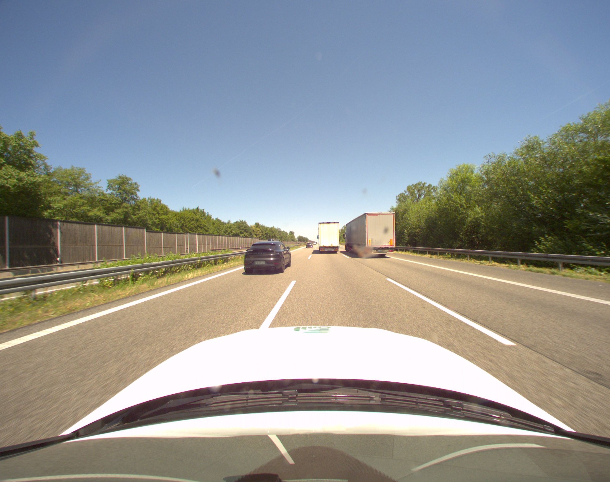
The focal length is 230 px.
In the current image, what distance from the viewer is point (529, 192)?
46.8 feet

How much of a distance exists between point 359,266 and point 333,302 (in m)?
8.46

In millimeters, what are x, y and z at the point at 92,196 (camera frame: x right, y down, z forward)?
(-30232, -5878, 31843)

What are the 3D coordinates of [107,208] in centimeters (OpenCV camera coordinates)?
(-3273, -502, 3710)

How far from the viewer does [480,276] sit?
905 cm

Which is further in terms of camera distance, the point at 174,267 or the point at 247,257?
the point at 174,267

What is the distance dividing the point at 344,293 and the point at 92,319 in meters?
5.84

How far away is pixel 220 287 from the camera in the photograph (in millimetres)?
8178

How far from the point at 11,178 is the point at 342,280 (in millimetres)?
28631

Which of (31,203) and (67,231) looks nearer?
(31,203)

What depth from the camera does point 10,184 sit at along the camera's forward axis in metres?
18.5

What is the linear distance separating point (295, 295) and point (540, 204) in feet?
51.2

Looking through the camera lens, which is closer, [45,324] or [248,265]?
[45,324]

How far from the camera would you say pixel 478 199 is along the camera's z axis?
17068mm

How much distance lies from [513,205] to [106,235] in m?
42.7

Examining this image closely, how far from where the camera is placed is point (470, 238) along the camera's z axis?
70.2 ft

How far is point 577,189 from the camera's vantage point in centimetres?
1190

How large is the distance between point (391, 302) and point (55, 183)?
46721mm

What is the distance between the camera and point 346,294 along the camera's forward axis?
21.4 ft

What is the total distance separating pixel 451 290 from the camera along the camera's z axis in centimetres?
675

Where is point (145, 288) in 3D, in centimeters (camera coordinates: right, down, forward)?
(-592, 173, 825)

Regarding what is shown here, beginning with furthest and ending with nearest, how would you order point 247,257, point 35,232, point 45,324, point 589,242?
point 35,232 → point 589,242 → point 247,257 → point 45,324

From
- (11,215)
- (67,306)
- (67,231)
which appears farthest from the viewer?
(67,231)
